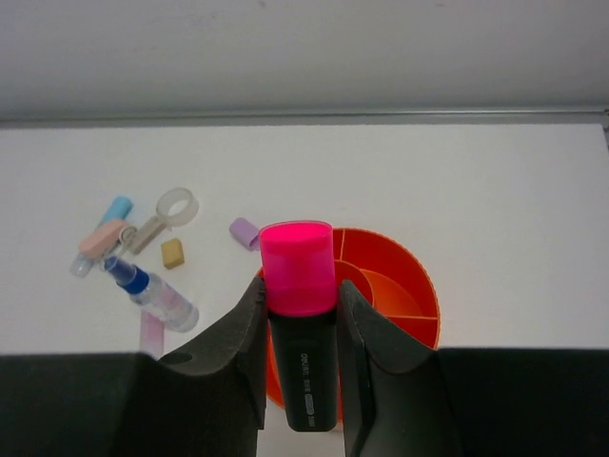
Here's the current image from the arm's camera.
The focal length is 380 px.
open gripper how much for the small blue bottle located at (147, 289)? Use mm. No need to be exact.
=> 30 mm
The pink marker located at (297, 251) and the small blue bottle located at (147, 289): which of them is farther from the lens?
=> the small blue bottle
